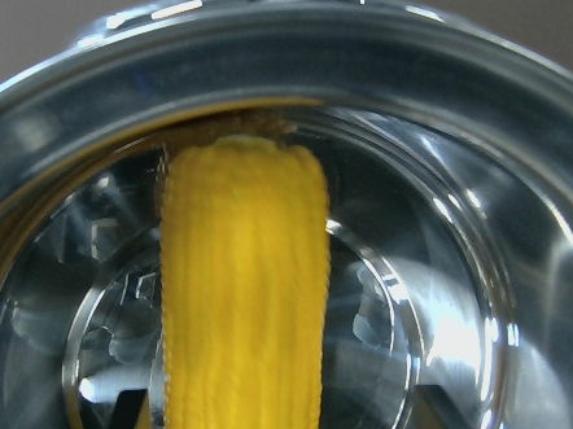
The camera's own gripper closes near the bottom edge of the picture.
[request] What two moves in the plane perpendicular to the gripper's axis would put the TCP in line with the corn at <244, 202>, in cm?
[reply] Left 0.9 centimetres / up 5.6 centimetres.
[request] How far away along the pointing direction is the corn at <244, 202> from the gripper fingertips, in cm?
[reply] About 0.7 centimetres.
